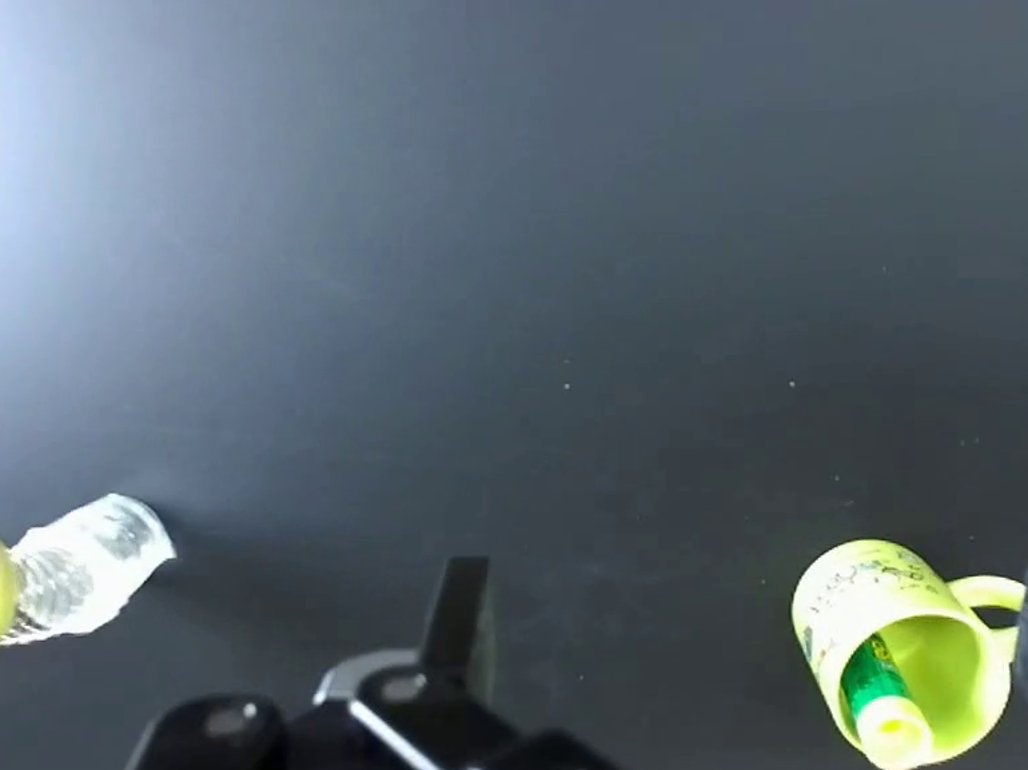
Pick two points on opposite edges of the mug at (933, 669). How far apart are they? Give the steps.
Actual size: about 10.9 cm
Edge pixels: (795, 627), (1008, 693)
Size in pixels = sqrt((1008 - 795)^2 + (693 - 627)^2) = 223 px
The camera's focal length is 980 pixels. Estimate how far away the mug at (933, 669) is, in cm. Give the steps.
Depth = focal length * actual size / size in pixels = 980 * 10.9 / 223 = 47.9 cm
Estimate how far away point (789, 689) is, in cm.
58.1
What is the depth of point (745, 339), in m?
0.520
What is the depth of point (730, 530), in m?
0.551
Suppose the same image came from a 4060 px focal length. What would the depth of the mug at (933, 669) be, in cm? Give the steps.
Depth = focal length * actual size / size in pixels = 4060 * 10.9 / 223 = 198.4 cm
